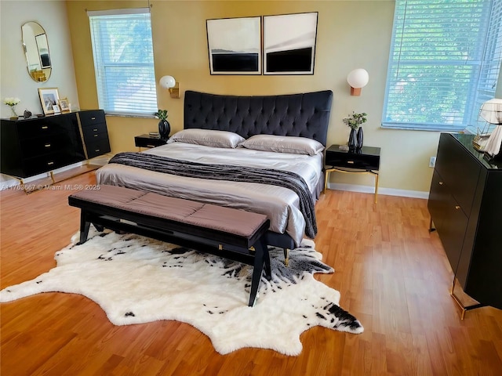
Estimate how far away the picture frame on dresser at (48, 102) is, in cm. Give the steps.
Edge pixels: (48, 87), (48, 114)
Actual size ≈ 35.4 cm
Size in the image = 114 - 87 = 27 px
Focal length ≈ 340 px
Depth = focal length * actual size / size in the image = 340 * 35.4 / 27 = 445.8 cm
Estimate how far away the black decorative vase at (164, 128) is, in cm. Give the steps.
Edge pixels: (164, 119), (165, 139)
Actual size ≈ 26.4 cm
Size in the image = sqrt((165 - 164)^2 + (139 - 119)^2) = 20 px
Depth = focal length * actual size / size in the image = 340 * 26.4 / 20 = 448.8 cm
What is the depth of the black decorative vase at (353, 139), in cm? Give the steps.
Edge pixels: (353, 128), (353, 151)
Actual size ≈ 24.9 cm
Size in the image = 151 - 128 = 23 px
Depth = focal length * actual size / size in the image = 340 * 24.9 / 23 = 368.1 cm
